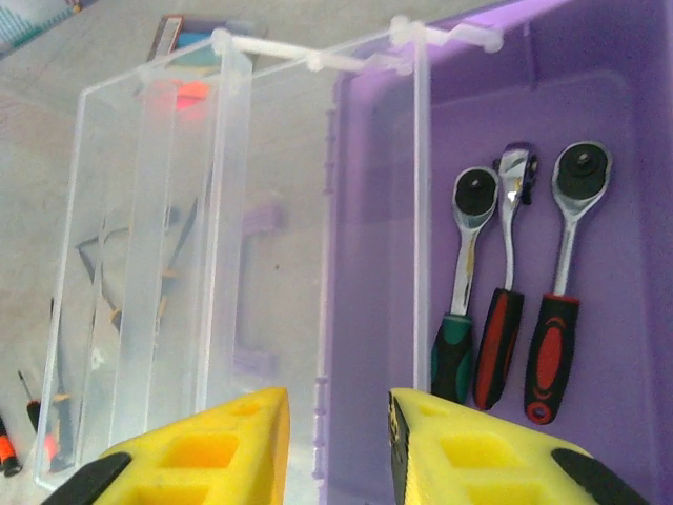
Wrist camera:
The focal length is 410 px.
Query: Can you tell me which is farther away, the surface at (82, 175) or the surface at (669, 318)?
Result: the surface at (82, 175)
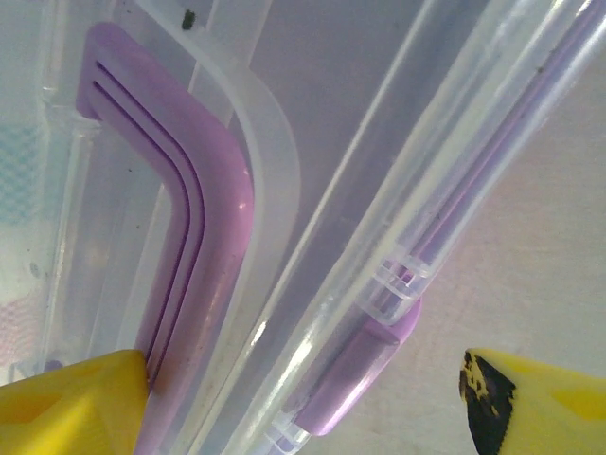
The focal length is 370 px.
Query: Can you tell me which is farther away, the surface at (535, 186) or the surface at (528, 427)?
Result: the surface at (535, 186)
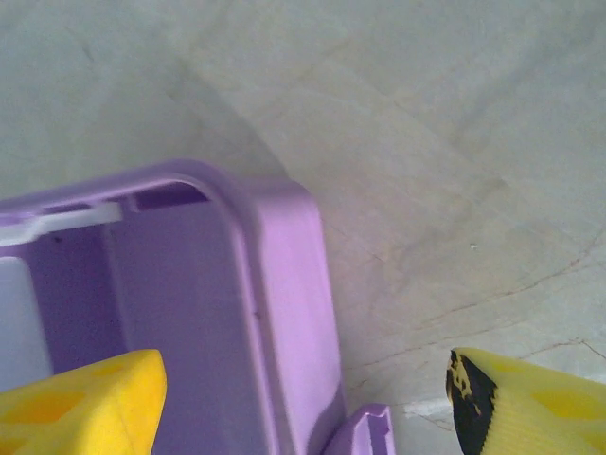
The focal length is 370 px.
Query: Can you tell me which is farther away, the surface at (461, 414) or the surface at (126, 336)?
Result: the surface at (126, 336)
